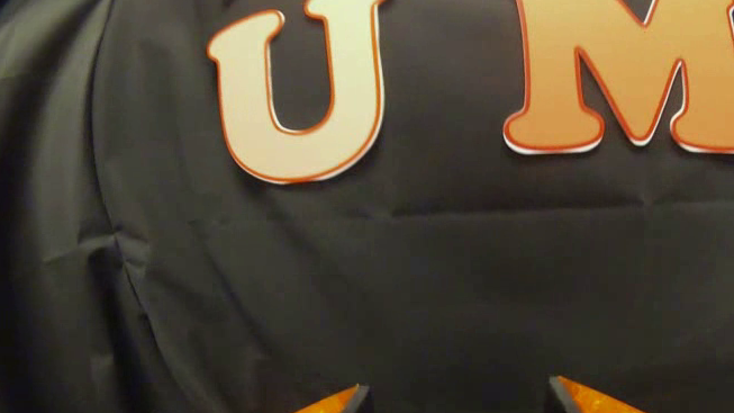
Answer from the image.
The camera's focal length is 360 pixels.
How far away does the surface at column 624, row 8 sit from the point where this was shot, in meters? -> 0.294m
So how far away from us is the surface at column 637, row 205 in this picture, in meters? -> 0.339m
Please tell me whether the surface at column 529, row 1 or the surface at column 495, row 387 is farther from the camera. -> the surface at column 495, row 387
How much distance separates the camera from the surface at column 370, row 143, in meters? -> 0.448m
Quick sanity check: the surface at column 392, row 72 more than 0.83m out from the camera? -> no
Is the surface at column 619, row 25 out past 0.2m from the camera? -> yes
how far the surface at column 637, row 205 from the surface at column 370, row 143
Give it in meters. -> 0.340m
